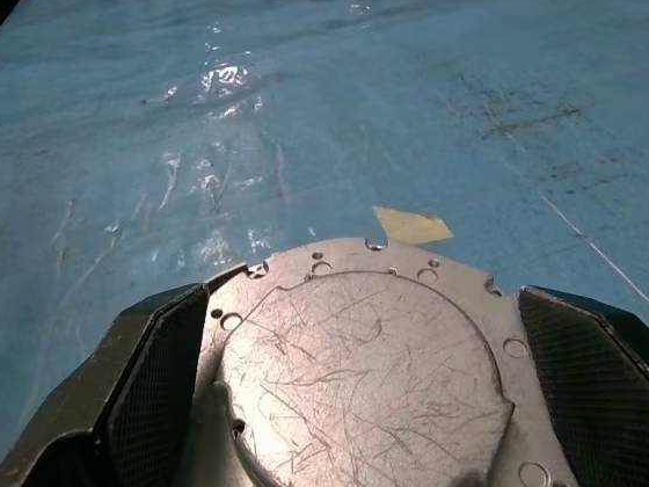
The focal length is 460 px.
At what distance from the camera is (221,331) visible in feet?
0.340

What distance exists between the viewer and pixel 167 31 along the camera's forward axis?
418 millimetres

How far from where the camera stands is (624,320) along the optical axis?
0.077 meters

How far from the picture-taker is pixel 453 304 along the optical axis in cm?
9.8

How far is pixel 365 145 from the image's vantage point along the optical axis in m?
0.243

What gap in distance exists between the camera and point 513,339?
9.8 cm

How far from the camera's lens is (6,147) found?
28.2cm

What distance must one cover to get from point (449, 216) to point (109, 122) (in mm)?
226

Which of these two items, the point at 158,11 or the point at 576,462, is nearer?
the point at 576,462

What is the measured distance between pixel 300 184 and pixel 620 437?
173mm

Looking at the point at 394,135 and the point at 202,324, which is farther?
the point at 394,135

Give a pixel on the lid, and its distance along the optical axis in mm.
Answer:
(363,384), 85 mm

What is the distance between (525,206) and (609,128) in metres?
0.080

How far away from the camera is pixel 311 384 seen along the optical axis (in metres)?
0.086

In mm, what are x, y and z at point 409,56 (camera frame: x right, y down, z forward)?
(59, -129, 321)

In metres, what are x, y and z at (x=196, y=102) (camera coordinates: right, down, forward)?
(-0.084, -0.092, 0.301)

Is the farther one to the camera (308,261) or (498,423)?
(308,261)

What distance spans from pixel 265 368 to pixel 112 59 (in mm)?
380
